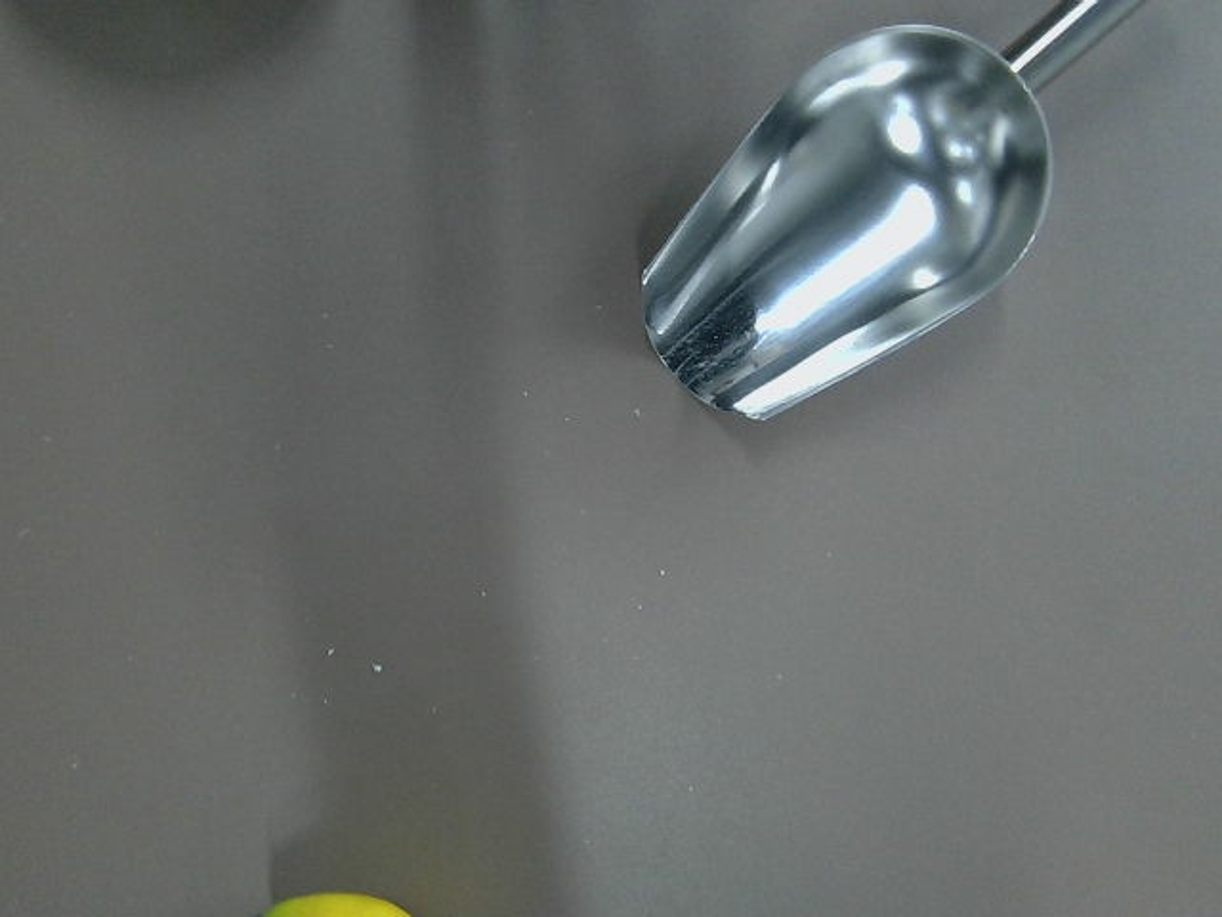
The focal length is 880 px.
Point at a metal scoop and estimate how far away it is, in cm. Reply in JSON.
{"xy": [850, 220], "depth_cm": 31.3}
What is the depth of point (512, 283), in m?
0.34
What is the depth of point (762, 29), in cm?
33.1
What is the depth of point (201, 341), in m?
0.34
